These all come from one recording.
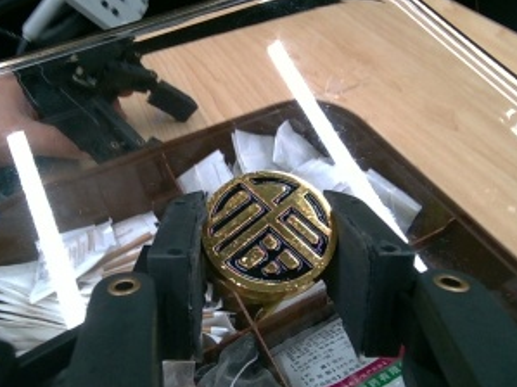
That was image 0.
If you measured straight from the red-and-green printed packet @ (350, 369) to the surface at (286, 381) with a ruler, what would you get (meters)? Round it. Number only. 0.03
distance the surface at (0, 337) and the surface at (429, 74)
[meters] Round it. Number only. 0.42
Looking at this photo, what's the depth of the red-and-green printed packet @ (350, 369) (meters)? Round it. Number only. 0.17
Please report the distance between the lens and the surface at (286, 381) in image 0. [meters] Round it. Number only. 0.16
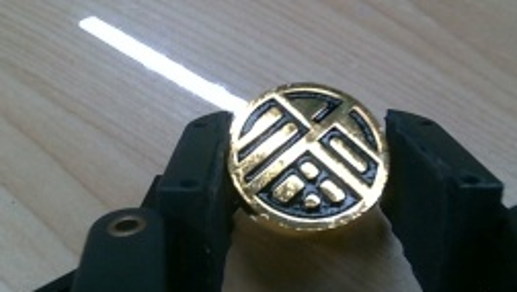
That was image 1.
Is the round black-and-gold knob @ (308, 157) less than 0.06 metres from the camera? no
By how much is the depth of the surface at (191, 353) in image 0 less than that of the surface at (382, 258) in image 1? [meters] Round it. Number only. 0.04
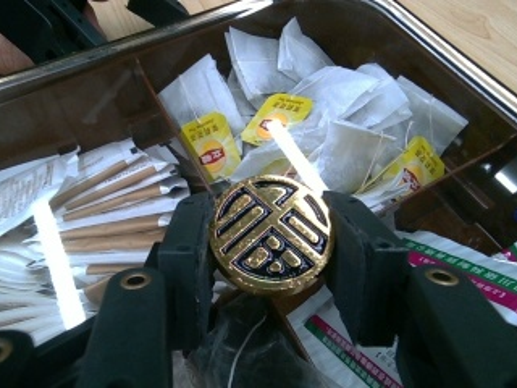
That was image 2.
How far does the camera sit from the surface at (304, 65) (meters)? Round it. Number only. 0.19
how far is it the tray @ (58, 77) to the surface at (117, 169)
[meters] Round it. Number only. 0.05
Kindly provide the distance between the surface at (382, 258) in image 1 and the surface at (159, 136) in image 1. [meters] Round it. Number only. 0.07
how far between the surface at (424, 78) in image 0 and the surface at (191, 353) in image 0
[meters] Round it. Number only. 0.39
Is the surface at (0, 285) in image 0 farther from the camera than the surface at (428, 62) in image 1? yes
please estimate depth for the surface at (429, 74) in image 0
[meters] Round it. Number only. 0.39
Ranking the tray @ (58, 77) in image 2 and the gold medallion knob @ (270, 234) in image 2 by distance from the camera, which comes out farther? tray
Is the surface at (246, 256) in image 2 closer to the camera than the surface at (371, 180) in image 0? yes
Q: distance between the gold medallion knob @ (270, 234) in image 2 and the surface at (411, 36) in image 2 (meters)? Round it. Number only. 0.15
